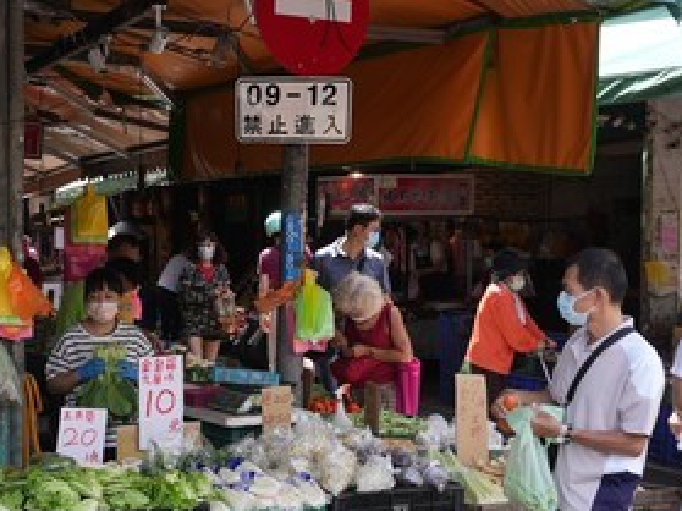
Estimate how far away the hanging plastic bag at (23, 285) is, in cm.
670.3
